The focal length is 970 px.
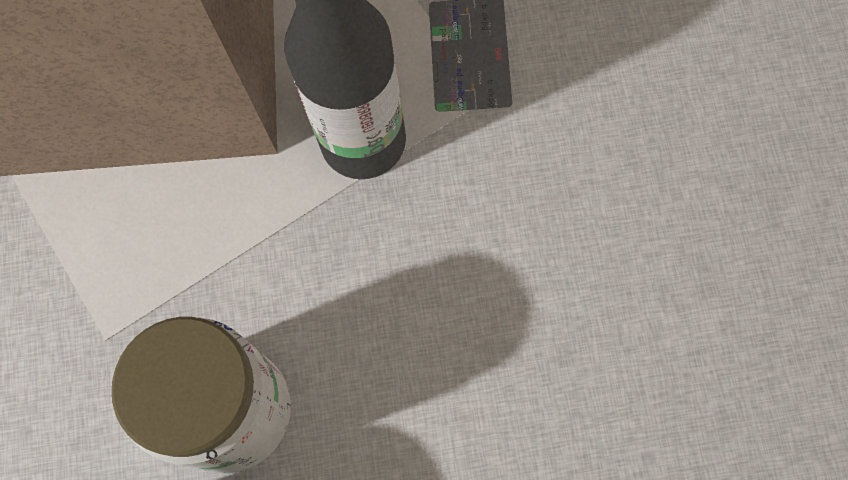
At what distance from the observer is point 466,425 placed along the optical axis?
2.010 ft

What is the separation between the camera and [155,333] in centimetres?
51.9

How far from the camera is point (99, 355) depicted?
25.02 inches

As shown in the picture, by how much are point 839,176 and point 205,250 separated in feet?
1.407

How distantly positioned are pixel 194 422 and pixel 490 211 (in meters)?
0.249

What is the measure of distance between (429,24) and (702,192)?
0.737 feet

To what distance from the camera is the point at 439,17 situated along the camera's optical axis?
0.694 metres

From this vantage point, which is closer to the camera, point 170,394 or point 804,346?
point 170,394

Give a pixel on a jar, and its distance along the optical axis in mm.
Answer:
(200, 396), 508 mm

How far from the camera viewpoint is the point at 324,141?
2.012 ft

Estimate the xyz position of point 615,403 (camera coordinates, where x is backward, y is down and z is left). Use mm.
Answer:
(-613, 104, -121)

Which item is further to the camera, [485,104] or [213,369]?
[485,104]

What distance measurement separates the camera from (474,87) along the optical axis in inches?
26.65

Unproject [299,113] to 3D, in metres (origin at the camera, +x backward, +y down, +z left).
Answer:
(-0.678, -0.089, 0.087)

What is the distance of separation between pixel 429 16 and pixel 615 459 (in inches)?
13.05

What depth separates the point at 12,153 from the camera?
63.7 cm

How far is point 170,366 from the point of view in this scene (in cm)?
51.4

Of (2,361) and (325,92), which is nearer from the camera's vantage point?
(325,92)
